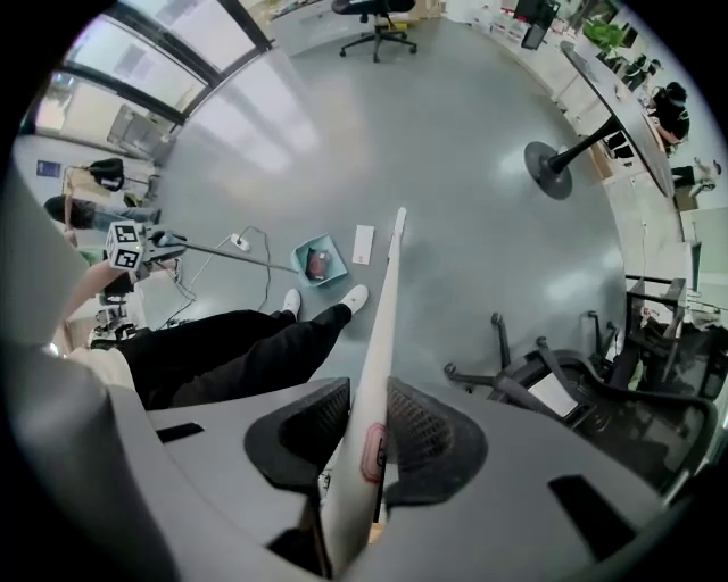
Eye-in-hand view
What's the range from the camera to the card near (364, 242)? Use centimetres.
92.0 cm.
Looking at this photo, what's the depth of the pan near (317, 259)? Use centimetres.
Maybe 93.4 cm.
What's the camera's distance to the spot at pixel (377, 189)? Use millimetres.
Around 881 mm.
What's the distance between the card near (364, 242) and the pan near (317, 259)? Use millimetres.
About 276 mm, straight-line.
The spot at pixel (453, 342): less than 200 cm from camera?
Yes.
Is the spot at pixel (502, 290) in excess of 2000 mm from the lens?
No.
